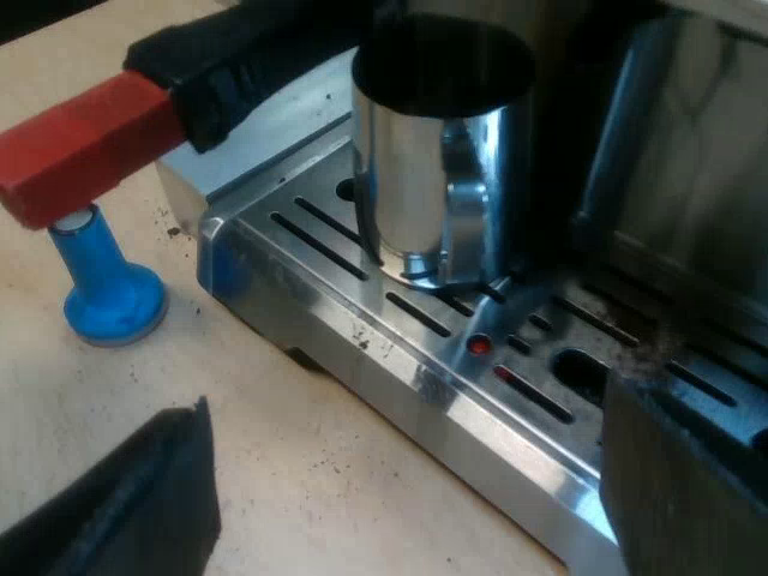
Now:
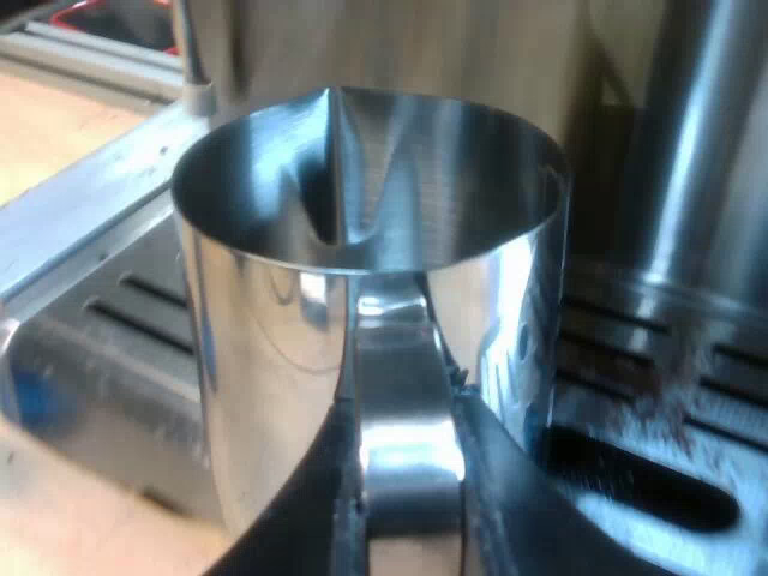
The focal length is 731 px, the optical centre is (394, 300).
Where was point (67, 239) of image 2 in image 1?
[255, 161]
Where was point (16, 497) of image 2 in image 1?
[202, 338]
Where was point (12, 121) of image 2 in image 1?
hidden
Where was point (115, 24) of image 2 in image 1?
out of view
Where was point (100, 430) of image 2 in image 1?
[269, 303]
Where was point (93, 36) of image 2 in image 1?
out of view
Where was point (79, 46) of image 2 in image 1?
out of view
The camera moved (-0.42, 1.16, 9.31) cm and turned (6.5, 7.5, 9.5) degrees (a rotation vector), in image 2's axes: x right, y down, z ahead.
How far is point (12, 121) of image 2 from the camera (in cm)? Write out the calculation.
In image 1: hidden, so can't triangulate
Depth ≈ 48.7 cm
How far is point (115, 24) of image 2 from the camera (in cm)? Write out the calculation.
In image 1: out of view, so can't triangulate
Depth ≈ 56.7 cm
